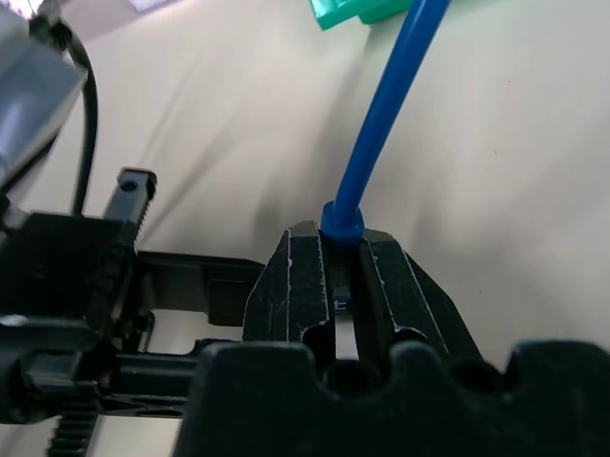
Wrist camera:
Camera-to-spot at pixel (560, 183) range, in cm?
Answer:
12 centimetres.
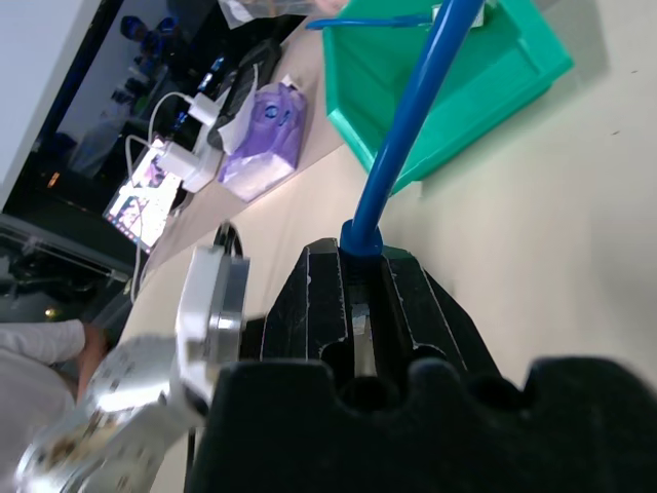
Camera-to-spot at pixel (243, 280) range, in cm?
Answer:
19 centimetres.
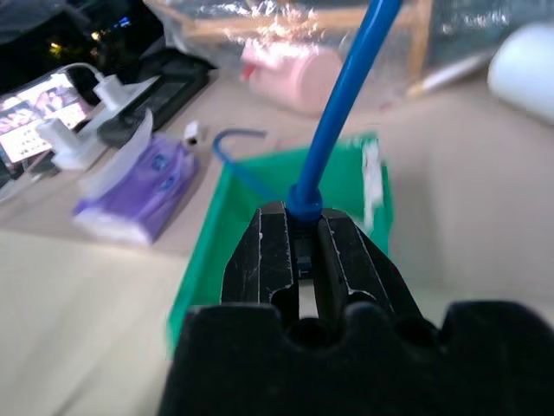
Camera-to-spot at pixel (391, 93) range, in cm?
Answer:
33 centimetres.
